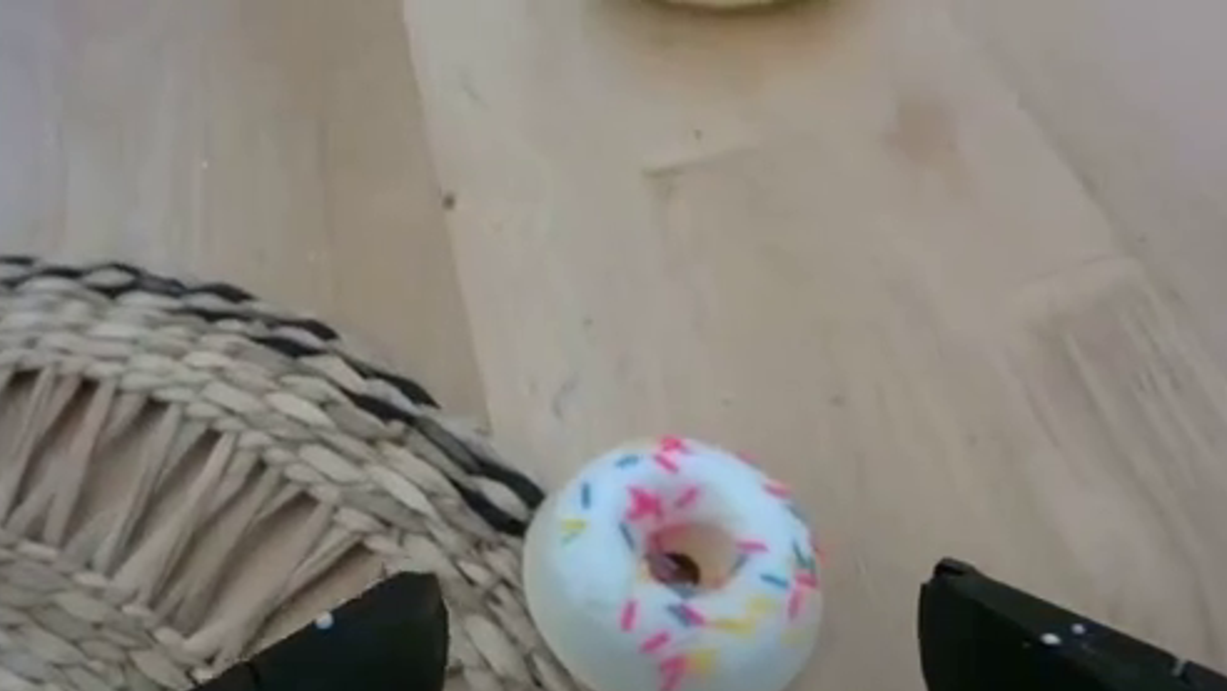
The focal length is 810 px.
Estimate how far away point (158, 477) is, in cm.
15.9
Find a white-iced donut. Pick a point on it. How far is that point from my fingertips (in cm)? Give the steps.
Where the fingertips would meet: at (687, 596), depth: about 10.9 cm
White-iced donut: at (687, 639), depth: about 11.9 cm
Forward = object depth - fingertip depth = 11.9 - 10.9 = 1.0 cm
Right of the fingertips: about 0.1 cm
Down from the fingertips: about 0.8 cm
Distance = sqrt(forward^2 + right^2 + down^2) = sqrt(1.0^2 + 0.1^2 + 0.8^2) = 1.3 cm
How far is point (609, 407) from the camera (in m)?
0.162
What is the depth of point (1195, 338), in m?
0.159
